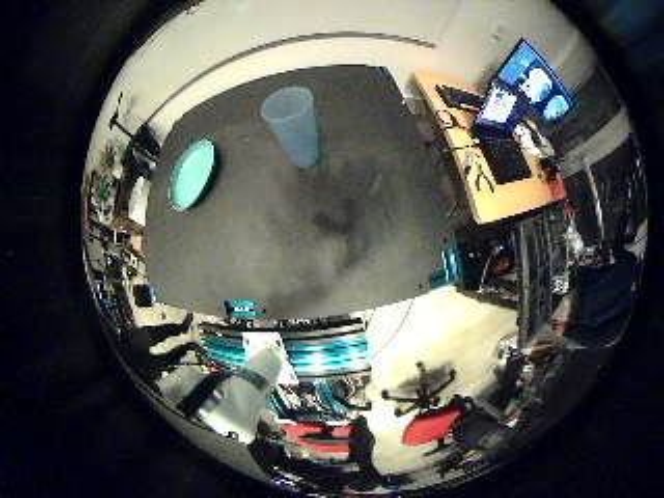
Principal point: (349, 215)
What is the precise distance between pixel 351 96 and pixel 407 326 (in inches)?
61.44

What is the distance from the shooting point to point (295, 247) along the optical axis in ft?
1.058

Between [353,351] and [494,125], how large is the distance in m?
1.016

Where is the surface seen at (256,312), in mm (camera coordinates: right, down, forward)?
(-244, 232, 269)

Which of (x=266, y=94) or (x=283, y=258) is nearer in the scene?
(x=283, y=258)

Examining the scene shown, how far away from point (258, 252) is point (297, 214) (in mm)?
129

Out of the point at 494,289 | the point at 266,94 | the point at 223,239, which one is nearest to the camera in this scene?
the point at 223,239

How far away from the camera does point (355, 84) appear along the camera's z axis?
0.490 m

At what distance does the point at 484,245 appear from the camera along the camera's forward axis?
102.2 cm

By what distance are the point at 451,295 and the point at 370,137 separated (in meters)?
1.478

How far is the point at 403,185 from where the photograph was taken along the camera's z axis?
392 millimetres

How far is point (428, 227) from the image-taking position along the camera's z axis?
36.8 centimetres

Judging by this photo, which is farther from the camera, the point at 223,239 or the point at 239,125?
the point at 239,125

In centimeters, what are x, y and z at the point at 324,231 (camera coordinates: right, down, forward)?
(-8.6, 4.7, 34.0)

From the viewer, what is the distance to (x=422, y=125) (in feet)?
3.235

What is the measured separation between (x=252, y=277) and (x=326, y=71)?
769mm

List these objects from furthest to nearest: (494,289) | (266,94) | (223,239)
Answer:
(494,289)
(266,94)
(223,239)

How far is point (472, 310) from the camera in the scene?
1165 millimetres

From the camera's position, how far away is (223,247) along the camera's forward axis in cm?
29.8

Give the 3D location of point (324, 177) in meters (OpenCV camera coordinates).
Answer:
(-0.095, -0.081, 0.375)

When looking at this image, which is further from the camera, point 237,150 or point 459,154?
point 459,154

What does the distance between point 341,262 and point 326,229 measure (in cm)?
8.0

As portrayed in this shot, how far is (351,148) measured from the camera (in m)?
0.406
